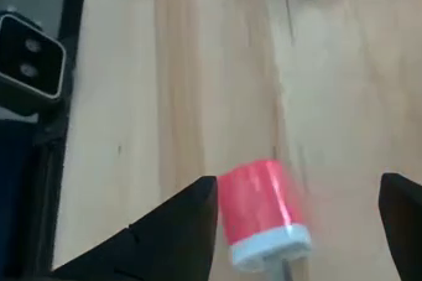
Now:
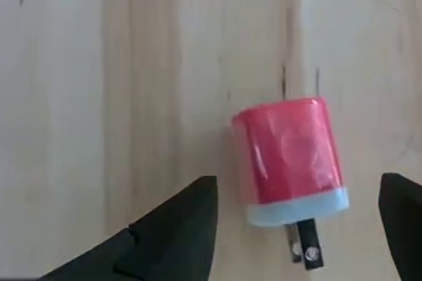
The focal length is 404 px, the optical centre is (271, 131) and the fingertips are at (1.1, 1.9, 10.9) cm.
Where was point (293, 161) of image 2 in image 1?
[254, 204]
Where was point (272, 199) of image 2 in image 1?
[242, 236]
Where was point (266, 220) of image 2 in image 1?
[241, 256]
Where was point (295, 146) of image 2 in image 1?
[260, 191]
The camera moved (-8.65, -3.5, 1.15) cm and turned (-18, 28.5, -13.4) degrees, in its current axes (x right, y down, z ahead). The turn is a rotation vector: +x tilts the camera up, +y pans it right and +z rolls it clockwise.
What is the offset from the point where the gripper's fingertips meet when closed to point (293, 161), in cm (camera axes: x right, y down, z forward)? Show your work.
Match in image 1: (254, 204)
Lens distortion: small
With the camera's turn undone = (254, 204) rotated by (18, -28.5, 13.4) degrees = (26, 42)
Shift in x = 26 − 293 = -267 px
Pixels from centre = 26 − 271 = -245 px
Depth = (focal length × move right − pixels from centre × move ahead) / shift = (404 × (-8.65) − (-245) × 1.15) / (-267) = (-3494.6 − (-281.75)) / (-267) = -3212.85 / (-267) = 12.0 cm
Right of the camera = (x − centre x) × depth / focal length = (293 − 271) × 12.0 / 404 = 0.7 cm
Down from the camera = (y − centre y) × depth / focal length = (161 − 131) × 12.0 / 404 = 0.9 cm
From the fingertips = (right, down, depth) − fingertips = (0.7, 0.9, 12.0) − (1.1, 1.9, 10.9) = (-0.4, -1.0, 1.1) cm
Would the fingertips close on that exact spot? maybe
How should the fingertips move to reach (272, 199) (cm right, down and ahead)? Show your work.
Match in image 1: (242, 236)
Lens distortion: small
With the camera's turn undone = (242, 236) rotated by (18, -28.5, 13.4) degrees = (4, 75)
Shift in x = 4 − 272 = -268 px
Pixels from centre = 4 − 271 = -267 px
Depth = (focal length × move right − pixels from centre × move ahead) / shift = (404 × (-8.65) − (-267) × 1.15) / (-268) = (-3494.6 − (-307.05)) / (-268) = -3187.55 / (-268) = 11.9 cm
Right of the camera = (x − centre x) × depth / focal length = (272 − 271) × 11.9 / 404 = 0.0 cm
Down from the camera = (y − centre y) × depth / focal length = (199 − 131) × 11.9 / 404 = 2.0 cm
From the fingertips = (right, down, depth) − fingertips = (0.0, 2.0, 11.9) − (1.1, 1.9, 10.9) = (-1.1, 0.1, 1.0) cm
Would the fingertips close on that exact spot? maybe
